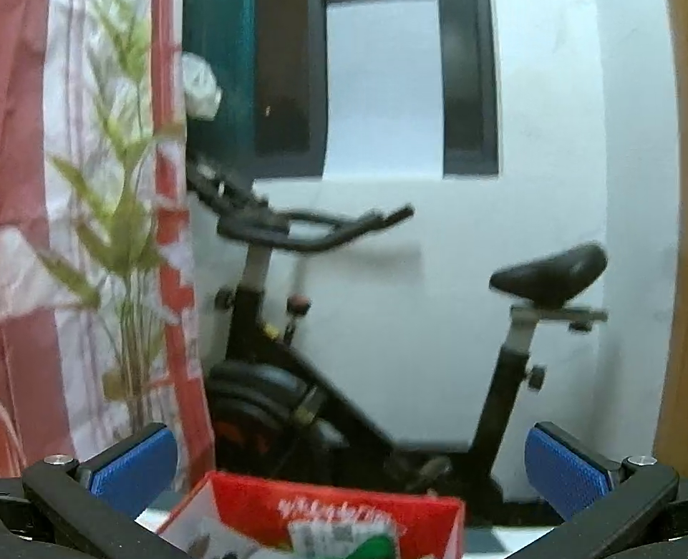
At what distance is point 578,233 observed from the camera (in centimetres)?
124.5

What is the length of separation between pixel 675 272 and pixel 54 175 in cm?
96.3

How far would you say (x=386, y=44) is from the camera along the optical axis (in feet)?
4.72

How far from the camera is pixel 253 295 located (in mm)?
1174

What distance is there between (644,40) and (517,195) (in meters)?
0.53

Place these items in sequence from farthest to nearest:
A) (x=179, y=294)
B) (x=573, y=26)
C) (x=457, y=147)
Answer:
1. (x=457, y=147)
2. (x=573, y=26)
3. (x=179, y=294)

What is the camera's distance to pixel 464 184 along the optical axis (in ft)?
4.28

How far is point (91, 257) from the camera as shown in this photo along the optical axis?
78.9 cm

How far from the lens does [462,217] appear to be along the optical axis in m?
1.32

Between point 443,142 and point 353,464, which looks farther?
point 443,142

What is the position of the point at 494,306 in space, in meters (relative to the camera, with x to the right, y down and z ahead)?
(0.382, 0.068, 1.325)

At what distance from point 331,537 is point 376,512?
6.8 cm

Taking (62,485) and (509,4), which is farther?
(509,4)

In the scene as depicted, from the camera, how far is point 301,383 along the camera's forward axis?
3.869 feet

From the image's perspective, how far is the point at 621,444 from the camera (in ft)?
3.21

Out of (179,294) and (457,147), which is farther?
(457,147)

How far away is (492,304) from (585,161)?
436 mm

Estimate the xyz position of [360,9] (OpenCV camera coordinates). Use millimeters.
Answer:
(46, -801, 1443)

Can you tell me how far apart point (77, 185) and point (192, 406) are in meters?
0.53

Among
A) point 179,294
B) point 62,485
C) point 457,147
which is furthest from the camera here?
point 457,147

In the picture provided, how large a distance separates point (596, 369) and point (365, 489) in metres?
0.67

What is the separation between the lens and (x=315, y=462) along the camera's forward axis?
46.37 inches

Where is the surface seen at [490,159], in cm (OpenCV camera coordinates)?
(38.7, -32.0, 136.6)
